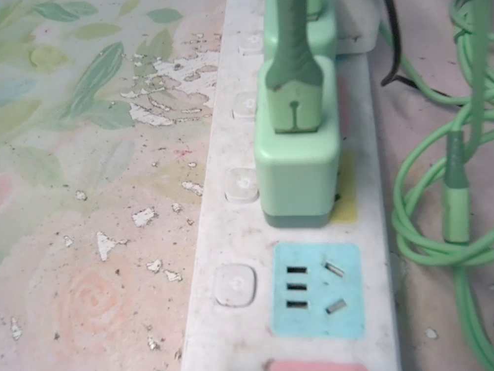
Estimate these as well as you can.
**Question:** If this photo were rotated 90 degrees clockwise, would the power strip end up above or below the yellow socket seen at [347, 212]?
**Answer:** Above

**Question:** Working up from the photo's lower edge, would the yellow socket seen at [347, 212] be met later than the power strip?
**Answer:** Yes

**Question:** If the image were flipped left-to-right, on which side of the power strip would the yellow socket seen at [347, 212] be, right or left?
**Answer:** Left

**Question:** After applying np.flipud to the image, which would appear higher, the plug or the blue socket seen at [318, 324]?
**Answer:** The blue socket

